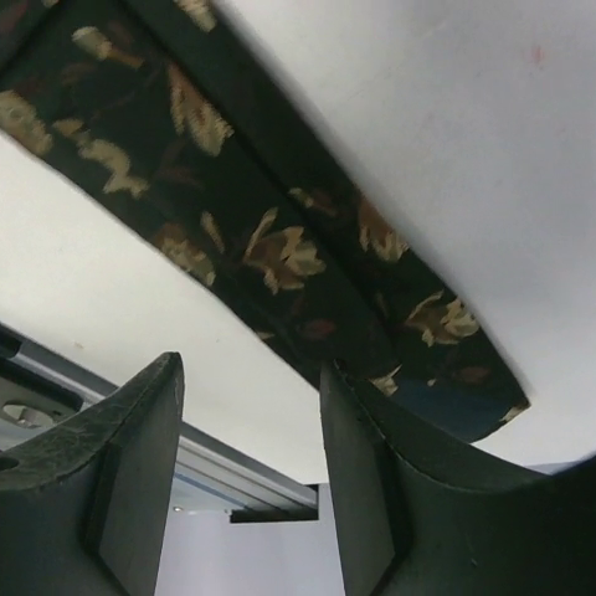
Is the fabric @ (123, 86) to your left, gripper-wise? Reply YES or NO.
YES
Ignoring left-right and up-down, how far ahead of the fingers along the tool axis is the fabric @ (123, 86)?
roughly 3.4 cm
